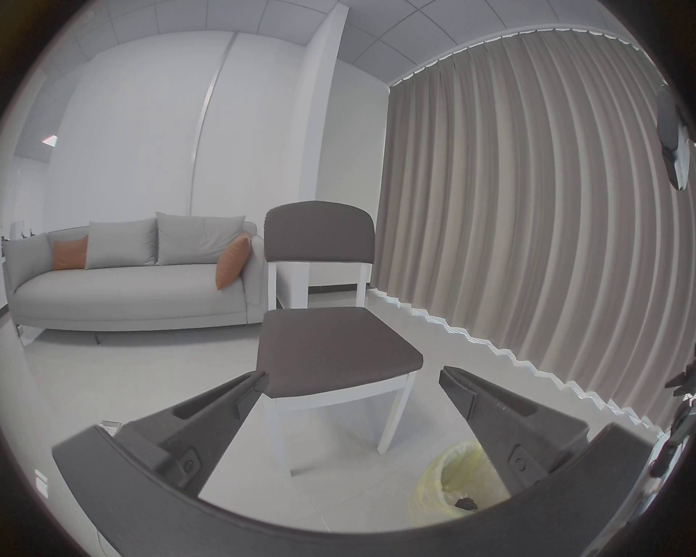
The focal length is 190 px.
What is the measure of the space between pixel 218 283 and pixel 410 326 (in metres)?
1.626

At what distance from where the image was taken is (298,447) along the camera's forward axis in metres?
0.544

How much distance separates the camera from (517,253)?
110.0 cm

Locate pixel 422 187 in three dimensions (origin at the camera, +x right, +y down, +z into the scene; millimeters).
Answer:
(808, -983, 1805)

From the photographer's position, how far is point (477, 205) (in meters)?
1.294

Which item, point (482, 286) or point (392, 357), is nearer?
point (392, 357)

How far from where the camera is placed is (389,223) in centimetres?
232.5

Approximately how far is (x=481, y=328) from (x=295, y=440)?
5.118 ft

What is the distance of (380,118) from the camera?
80.83 inches

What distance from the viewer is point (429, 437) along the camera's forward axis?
59.1 centimetres

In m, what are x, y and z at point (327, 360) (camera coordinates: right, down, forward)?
(-0.048, 0.194, 0.427)

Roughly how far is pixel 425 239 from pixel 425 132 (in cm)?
119.4

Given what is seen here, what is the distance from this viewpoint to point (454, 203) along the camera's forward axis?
1474 mm

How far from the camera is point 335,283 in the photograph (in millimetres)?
2229

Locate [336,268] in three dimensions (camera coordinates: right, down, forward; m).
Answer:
(-0.121, -0.129, 2.187)

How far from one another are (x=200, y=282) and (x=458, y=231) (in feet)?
6.799

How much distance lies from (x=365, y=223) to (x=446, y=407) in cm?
94.1

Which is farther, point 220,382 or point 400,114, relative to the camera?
point 400,114

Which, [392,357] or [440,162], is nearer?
[392,357]

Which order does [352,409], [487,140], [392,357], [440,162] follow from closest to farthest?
[392,357], [352,409], [487,140], [440,162]

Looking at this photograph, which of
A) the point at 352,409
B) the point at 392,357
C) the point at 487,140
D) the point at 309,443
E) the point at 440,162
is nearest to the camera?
the point at 392,357

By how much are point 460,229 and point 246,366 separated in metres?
1.987

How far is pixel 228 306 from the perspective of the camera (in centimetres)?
106.0
